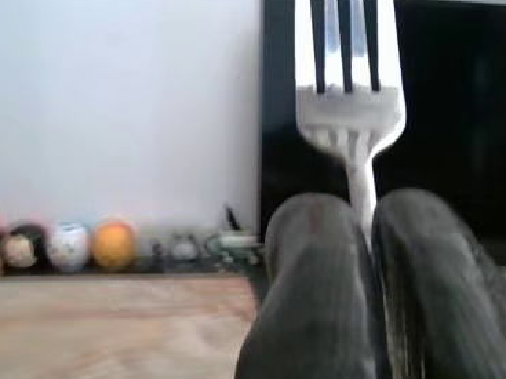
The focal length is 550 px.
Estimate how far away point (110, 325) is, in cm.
61.5
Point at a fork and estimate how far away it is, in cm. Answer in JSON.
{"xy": [353, 123], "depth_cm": 11.6}
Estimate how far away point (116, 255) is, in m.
1.413
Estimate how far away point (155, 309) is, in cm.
66.7
